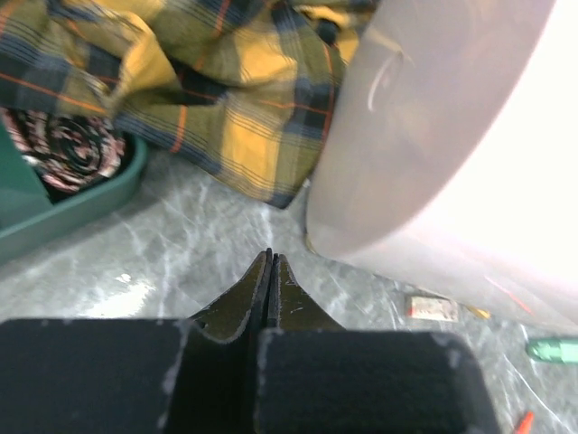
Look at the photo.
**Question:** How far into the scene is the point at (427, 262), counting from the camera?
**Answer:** roughly 17.2 cm

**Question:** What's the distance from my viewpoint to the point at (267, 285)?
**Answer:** roughly 10.7 cm

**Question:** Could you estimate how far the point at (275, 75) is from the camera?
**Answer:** roughly 28.5 cm

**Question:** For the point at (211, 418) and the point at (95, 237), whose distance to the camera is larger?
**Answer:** the point at (95, 237)

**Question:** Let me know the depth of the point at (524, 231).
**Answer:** roughly 14.0 cm

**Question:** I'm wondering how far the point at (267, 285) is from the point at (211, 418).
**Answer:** roughly 5.8 cm

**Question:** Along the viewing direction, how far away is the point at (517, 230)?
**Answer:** roughly 13.9 cm

